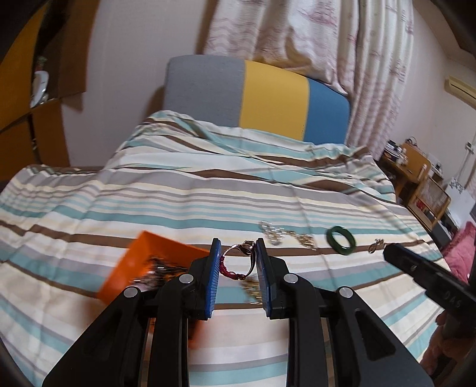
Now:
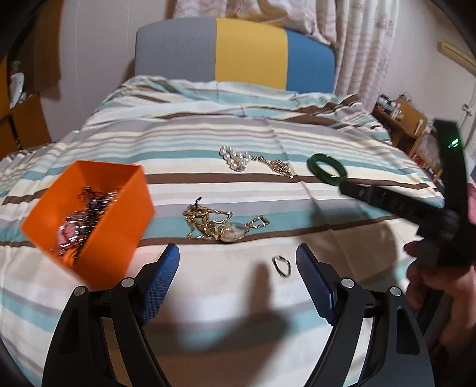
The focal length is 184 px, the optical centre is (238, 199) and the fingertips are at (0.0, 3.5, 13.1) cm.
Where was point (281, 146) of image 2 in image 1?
[306, 219]
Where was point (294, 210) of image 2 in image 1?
[317, 279]
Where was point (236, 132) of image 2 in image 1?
[270, 203]
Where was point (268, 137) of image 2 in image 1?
[296, 209]
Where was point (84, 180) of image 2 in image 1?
[150, 249]
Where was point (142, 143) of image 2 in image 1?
[189, 206]
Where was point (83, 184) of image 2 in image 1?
[149, 252]
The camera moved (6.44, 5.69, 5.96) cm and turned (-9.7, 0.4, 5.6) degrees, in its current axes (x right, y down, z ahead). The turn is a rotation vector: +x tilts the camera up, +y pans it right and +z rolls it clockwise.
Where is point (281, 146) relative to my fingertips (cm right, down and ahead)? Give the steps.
In image 1: (306, 219)
Lens distortion: too large to triangulate
Depth by eye ≈ 29.8 cm
Right of the camera ≈ 7.4 cm
Down from the camera ≈ -9.0 cm
Offset = (right, down, depth) − fingertips = (7.4, -9.0, 29.8) − (0.0, 3.5, 13.1) = (7.4, -12.5, 16.7) cm
Between the fingers? no
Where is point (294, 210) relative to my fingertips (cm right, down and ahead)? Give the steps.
In image 1: (317, 279)
Lens distortion: too large to triangulate
Depth by eye ≈ 20.6 cm
Right of the camera ≈ 6.6 cm
Down from the camera ≈ 1.2 cm
Offset = (right, down, depth) − fingertips = (6.6, 1.2, 20.6) − (0.0, 3.5, 13.1) = (6.6, -2.3, 7.5) cm
Between the fingers? no
